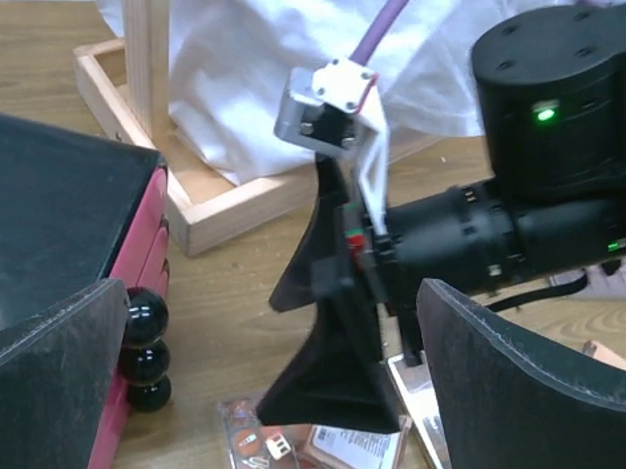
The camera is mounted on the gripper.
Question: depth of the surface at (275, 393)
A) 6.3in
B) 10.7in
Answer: B)

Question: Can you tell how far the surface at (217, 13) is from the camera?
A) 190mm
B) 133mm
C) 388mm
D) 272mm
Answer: C)

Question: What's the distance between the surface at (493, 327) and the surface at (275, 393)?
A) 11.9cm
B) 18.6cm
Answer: B)

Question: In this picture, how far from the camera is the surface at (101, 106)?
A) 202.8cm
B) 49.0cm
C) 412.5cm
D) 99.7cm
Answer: B)

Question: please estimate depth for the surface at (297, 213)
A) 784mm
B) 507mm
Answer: B)

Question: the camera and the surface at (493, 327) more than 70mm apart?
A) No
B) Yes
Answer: B)

